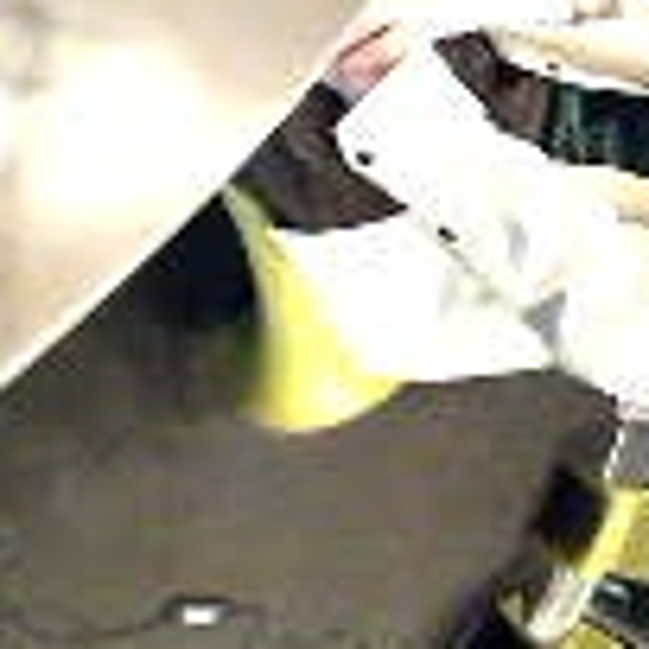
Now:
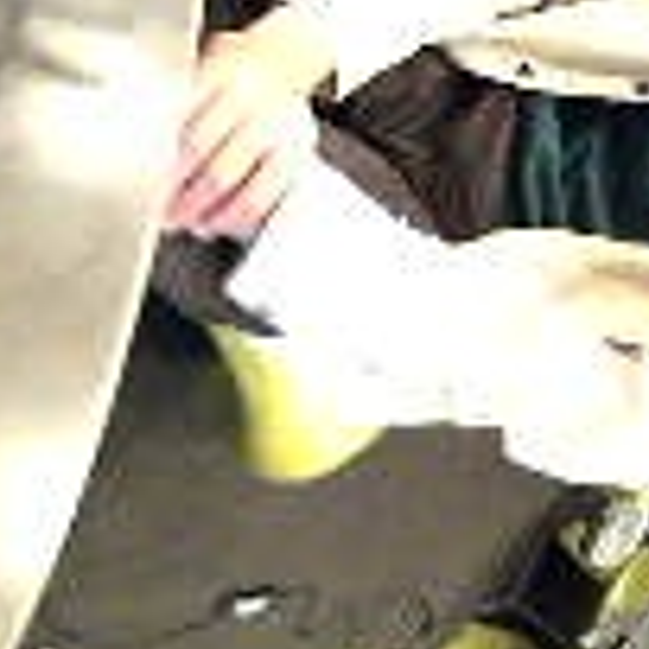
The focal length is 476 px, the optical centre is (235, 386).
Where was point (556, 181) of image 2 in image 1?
[581, 151]
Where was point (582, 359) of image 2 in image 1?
[612, 249]
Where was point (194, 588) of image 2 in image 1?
[144, 588]
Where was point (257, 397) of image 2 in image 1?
[283, 330]
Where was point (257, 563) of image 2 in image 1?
[212, 573]
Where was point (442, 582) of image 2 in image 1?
[386, 629]
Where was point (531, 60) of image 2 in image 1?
[559, 59]
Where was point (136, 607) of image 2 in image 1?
[83, 594]
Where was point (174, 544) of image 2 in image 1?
[136, 529]
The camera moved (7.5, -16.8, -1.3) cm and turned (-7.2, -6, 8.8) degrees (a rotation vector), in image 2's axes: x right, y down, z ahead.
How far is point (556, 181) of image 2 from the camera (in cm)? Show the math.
In image 1: (581, 151)
Lens distortion: too large to triangulate
Estimated depth ≈ 32.8 cm
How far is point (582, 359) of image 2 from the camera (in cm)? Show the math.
In image 1: (612, 249)
Lens distortion: too large to triangulate
Estimated depth ≈ 26.3 cm
